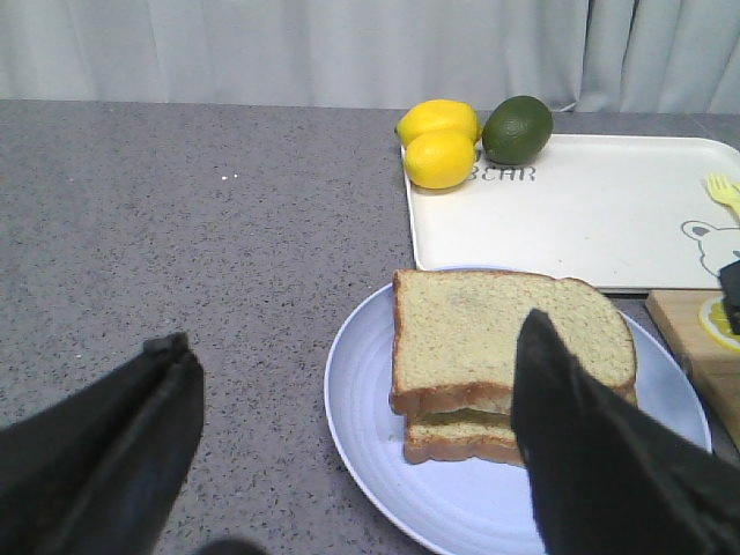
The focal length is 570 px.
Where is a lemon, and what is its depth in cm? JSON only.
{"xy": [441, 156], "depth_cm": 54.3}
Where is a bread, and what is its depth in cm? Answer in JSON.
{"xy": [458, 317], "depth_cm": 34.8}
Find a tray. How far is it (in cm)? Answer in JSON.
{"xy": [615, 213], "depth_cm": 55.2}
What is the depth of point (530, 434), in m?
0.104
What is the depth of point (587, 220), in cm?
54.0
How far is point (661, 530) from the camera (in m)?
0.069
